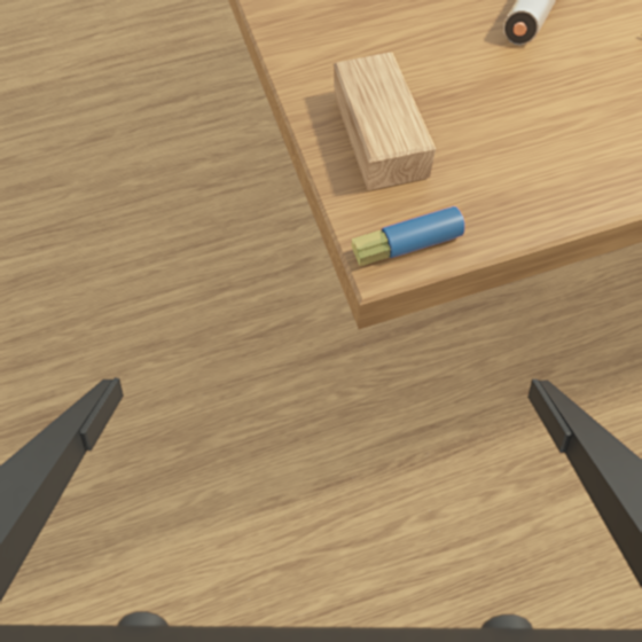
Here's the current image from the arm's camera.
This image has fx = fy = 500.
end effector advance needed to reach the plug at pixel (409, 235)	13 cm
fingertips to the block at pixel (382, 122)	Right 3 cm; up 3 cm; forward 18 cm
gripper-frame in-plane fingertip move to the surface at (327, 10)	Right 0 cm; up 9 cm
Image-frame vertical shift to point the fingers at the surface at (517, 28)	Up
